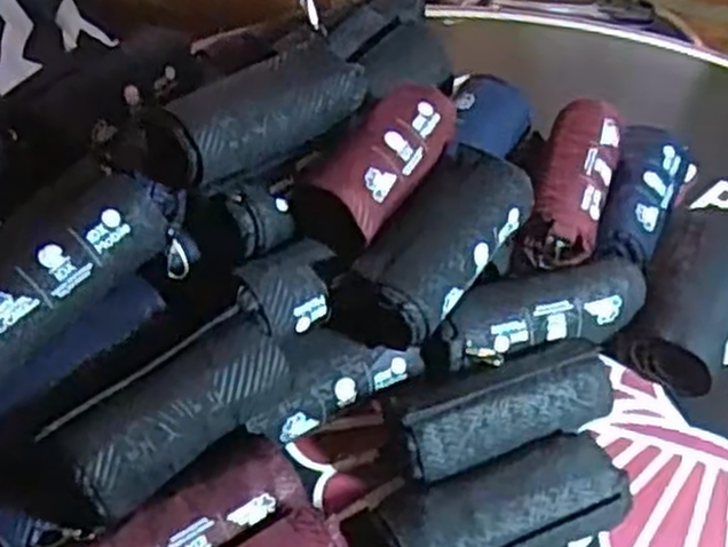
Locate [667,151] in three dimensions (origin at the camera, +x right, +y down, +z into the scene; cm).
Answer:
(24.7, -9.9, 73.4)

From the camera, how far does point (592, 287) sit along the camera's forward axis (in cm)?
62.7

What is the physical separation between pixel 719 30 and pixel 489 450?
99.7cm

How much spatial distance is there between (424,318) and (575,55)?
1.666ft

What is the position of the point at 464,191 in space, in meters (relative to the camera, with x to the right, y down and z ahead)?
(0.067, -0.055, 0.600)

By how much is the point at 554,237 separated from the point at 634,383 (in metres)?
0.126

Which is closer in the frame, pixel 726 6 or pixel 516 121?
pixel 516 121

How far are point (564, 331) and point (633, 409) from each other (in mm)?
79

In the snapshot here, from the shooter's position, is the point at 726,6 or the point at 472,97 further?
the point at 726,6

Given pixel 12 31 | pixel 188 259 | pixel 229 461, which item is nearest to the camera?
pixel 229 461

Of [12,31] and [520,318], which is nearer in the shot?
[520,318]

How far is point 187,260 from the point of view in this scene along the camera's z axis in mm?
578

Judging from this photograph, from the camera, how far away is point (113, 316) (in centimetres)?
54.8

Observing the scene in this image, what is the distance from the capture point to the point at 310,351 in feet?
1.896

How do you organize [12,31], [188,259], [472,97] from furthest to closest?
1. [12,31]
2. [472,97]
3. [188,259]

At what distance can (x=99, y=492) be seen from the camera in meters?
0.464

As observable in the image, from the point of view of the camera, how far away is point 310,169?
601mm

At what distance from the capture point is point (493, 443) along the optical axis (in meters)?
0.561

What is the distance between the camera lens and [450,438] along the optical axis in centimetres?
55.2

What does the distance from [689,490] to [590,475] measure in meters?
0.093

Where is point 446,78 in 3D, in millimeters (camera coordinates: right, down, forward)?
(67, -159, 732)

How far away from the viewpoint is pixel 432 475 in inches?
21.58

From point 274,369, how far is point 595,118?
0.333 meters
